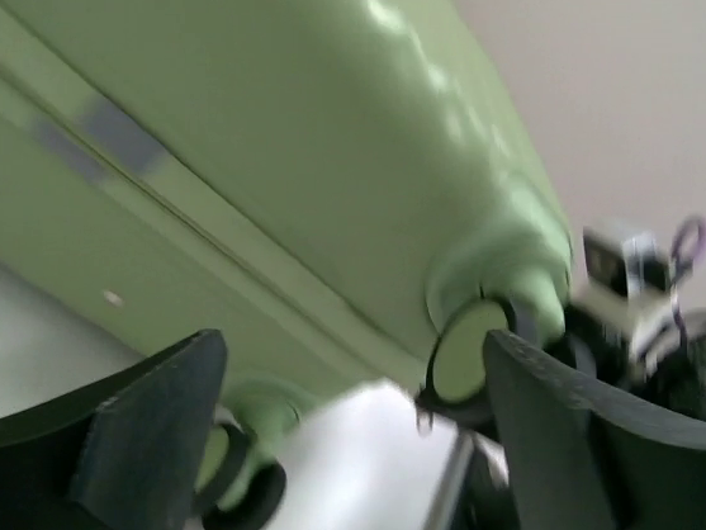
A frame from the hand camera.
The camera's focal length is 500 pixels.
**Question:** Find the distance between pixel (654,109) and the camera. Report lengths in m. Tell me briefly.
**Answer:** 0.607 metres from the camera.

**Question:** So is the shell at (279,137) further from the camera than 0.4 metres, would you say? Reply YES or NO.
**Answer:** NO.

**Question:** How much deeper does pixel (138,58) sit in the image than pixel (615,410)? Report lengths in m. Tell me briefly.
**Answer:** Just about 0.116 metres.

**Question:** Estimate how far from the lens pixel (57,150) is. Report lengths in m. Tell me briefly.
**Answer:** 0.225 metres, roughly.

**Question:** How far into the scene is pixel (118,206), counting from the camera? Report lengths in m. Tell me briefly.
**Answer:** 0.240 metres, roughly.

